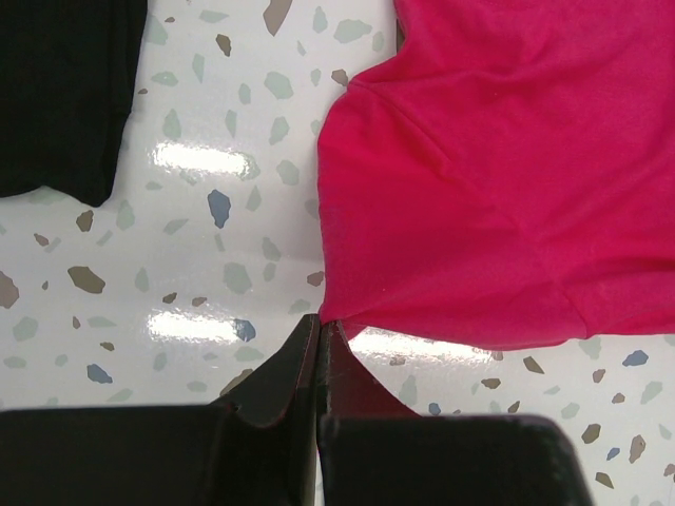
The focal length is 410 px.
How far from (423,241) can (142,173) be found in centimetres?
17.1

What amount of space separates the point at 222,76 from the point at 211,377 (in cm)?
17.6

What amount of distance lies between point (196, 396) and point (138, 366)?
38mm

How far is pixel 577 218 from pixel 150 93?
0.27 meters

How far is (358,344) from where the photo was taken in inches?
10.10

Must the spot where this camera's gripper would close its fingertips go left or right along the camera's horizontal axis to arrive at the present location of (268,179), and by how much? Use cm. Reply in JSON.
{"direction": "left", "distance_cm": 3.6}

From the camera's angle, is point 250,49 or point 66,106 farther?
point 250,49

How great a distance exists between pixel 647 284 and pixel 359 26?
0.819ft

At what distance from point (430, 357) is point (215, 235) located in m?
0.15

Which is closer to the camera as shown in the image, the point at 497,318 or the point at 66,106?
the point at 66,106

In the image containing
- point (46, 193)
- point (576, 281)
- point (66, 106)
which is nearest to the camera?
point (66, 106)

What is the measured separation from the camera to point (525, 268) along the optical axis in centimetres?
26.5

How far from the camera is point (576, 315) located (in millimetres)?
268

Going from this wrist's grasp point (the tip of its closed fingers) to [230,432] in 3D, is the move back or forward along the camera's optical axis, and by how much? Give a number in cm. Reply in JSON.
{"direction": "back", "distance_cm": 11.1}

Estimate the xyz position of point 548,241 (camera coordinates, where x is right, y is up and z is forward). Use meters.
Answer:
(0.134, 0.009, 0.267)

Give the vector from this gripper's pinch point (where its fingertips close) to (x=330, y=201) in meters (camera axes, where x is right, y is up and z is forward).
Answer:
(0.000, 0.057, 0.100)

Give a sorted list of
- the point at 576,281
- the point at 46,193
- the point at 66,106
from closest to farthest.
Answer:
1. the point at 66,106
2. the point at 46,193
3. the point at 576,281

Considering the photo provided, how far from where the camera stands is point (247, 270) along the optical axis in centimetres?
24.3

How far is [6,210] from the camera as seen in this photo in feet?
0.73

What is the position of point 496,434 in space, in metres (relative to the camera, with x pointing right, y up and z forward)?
(0.012, -0.014, 0.033)

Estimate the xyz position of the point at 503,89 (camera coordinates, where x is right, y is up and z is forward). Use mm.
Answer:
(94, 99, 241)

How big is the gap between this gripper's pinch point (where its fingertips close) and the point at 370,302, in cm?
9.7

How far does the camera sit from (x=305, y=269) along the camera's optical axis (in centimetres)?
24.7

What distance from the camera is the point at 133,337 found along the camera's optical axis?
238 millimetres

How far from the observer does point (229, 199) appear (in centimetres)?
23.8

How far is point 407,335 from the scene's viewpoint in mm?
260
